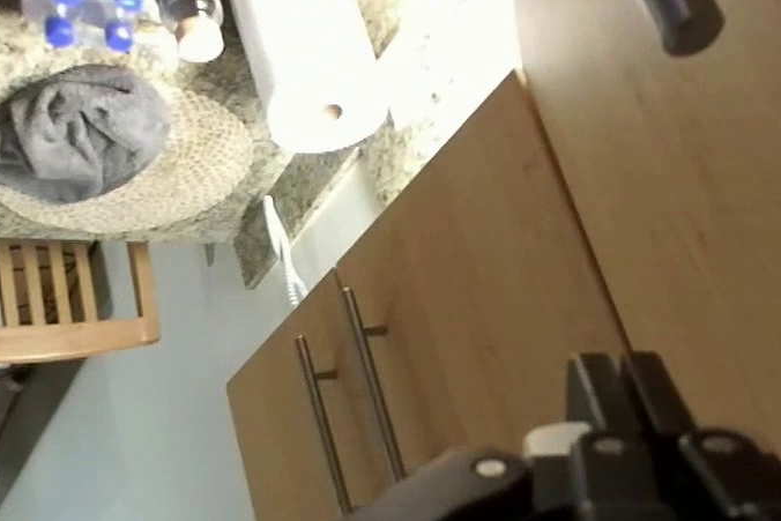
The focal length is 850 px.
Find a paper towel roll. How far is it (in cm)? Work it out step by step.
Location: (310, 50)
Edges: (243, 47), (358, 11)
Size in pixels = √((358 - 243)² + (47 - 11)²) = 121 px
Actual size ≈ 15.1 cm
Distance from the camera = focal length × actual size / size in pixels = 850 × 15.1 / 121 = 106.1 cm
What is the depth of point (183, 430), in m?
1.914
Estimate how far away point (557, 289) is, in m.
0.537
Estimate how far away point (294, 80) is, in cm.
100.7
